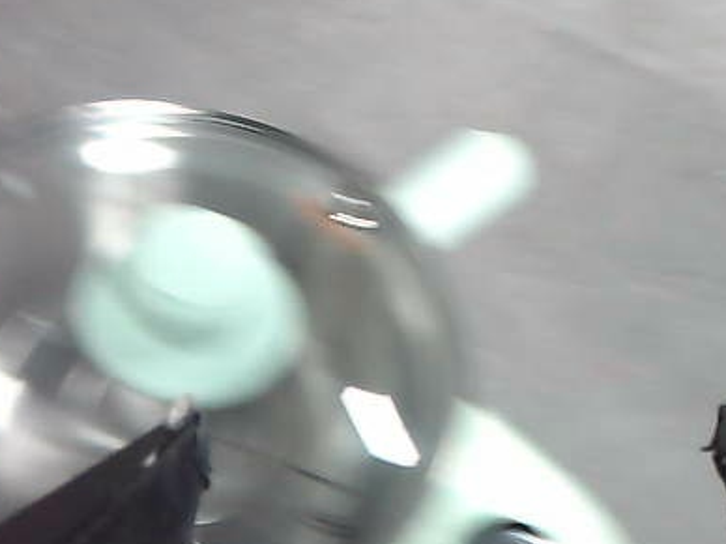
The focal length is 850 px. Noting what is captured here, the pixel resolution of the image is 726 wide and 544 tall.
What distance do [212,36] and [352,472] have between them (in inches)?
12.56

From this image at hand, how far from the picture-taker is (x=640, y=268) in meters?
0.474

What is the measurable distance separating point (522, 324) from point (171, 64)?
234mm

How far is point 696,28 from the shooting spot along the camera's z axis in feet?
1.973

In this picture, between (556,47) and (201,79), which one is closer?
(201,79)

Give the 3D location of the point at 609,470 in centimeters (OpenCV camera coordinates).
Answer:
(11.9, 9.6, 40.5)

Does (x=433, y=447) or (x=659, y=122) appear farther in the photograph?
(x=659, y=122)

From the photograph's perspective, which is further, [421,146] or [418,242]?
[421,146]

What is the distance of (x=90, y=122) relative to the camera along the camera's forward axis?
10.05 inches

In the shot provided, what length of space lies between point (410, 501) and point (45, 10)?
0.355m

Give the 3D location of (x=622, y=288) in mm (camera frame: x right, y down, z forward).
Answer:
(145, 10, 464)

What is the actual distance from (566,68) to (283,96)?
0.637 feet

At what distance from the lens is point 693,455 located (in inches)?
16.51

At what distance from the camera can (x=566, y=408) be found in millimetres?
418

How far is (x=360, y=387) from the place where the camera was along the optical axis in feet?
0.817

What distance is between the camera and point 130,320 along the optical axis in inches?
8.18

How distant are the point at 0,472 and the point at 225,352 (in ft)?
0.212

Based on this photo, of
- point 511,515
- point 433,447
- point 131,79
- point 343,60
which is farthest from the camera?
point 343,60

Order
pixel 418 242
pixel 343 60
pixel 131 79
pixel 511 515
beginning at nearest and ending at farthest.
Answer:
1. pixel 418 242
2. pixel 511 515
3. pixel 131 79
4. pixel 343 60

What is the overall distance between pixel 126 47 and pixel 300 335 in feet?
0.915

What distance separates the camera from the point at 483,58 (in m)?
0.531

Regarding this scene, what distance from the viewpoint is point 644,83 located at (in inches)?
21.95

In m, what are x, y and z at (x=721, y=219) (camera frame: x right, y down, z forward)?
(0.223, -0.032, 0.509)
